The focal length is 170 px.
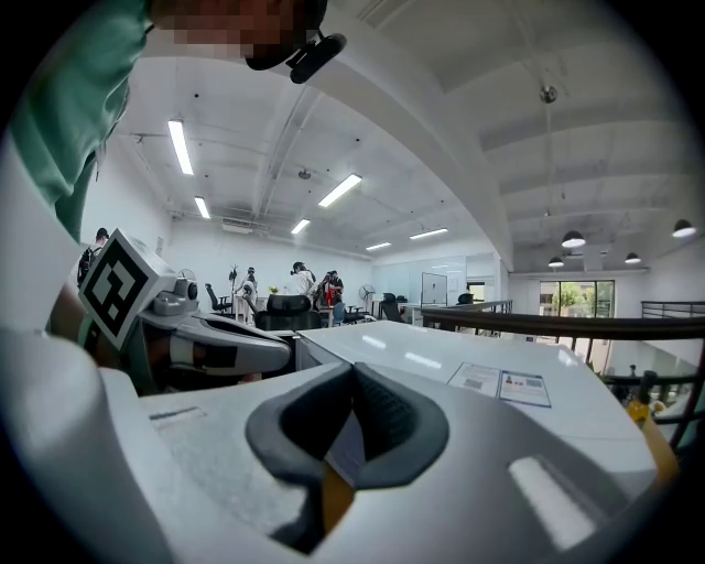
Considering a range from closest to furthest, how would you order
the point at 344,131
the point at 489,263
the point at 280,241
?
the point at 344,131 < the point at 489,263 < the point at 280,241

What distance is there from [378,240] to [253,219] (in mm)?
3861

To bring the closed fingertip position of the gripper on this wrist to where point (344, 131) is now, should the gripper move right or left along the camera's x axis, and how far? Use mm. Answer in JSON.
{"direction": "left", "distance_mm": 135}

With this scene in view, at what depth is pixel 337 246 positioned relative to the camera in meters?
5.259

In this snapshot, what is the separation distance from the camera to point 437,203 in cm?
326.2

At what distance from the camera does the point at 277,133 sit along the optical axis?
1.864 metres

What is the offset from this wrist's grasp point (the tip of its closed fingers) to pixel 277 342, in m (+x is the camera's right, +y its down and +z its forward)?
(-0.077, 0.013, 0.059)

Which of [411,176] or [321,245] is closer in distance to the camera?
[411,176]

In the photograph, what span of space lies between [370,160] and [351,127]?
68.1 centimetres

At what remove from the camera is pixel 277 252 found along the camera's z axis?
15.577 ft

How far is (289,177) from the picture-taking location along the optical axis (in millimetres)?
2901

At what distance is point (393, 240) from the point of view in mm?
5121

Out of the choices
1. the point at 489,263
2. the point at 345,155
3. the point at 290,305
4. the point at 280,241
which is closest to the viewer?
the point at 290,305

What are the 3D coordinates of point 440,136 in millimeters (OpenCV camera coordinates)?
(677, -1141, 965)

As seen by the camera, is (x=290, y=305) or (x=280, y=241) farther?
(x=280, y=241)

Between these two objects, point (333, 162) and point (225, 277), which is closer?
point (333, 162)

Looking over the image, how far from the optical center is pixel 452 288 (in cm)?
428.9

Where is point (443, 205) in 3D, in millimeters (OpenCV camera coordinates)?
(2010, -1703, 3274)

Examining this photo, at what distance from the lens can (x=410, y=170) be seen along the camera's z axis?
254.3 centimetres

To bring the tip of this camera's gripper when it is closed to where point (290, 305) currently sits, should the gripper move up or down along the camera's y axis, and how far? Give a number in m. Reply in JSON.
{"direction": "down", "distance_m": 0.143}

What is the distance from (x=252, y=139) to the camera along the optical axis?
188.8 cm

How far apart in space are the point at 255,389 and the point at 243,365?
0.111 meters

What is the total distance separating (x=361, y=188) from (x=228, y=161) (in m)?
2.678

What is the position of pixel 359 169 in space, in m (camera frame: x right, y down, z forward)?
(0.105, -2.042, 2.683)

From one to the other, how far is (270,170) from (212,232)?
3008 mm

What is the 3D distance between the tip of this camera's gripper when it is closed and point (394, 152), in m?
3.086

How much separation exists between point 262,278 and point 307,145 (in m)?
3.605
